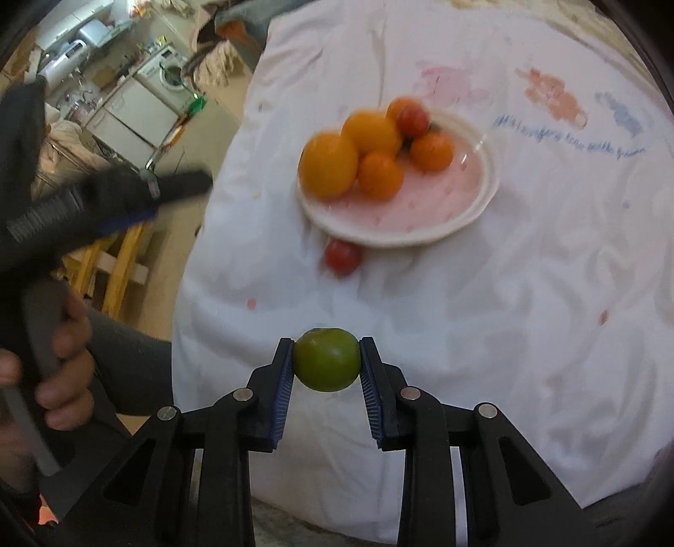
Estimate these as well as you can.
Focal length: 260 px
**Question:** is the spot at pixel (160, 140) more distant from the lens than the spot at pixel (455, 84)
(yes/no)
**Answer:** yes

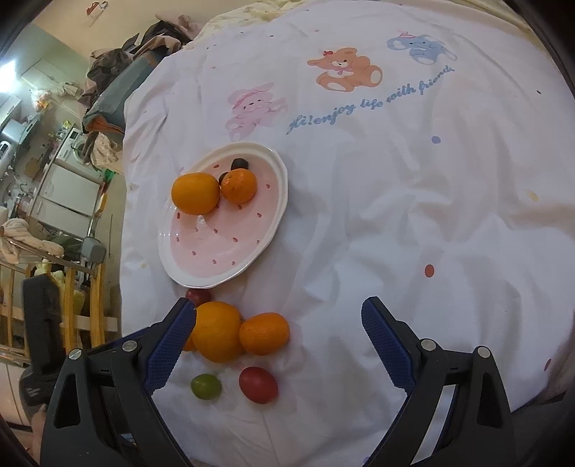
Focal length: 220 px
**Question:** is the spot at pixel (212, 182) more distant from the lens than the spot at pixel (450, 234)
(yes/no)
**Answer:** yes

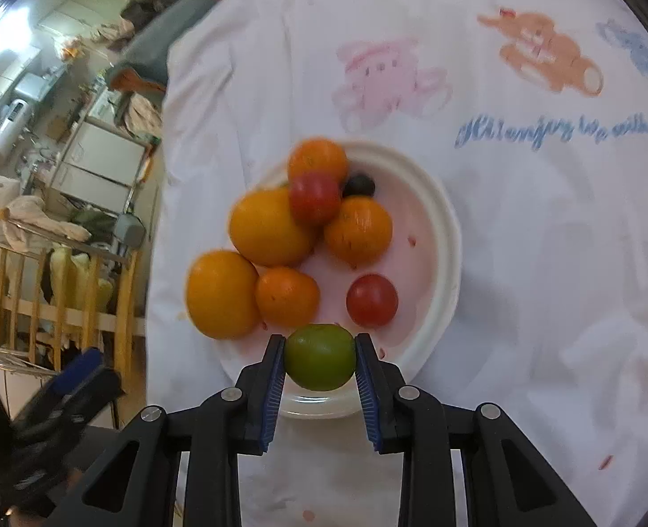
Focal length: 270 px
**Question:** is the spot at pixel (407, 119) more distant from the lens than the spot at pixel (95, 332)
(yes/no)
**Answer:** no

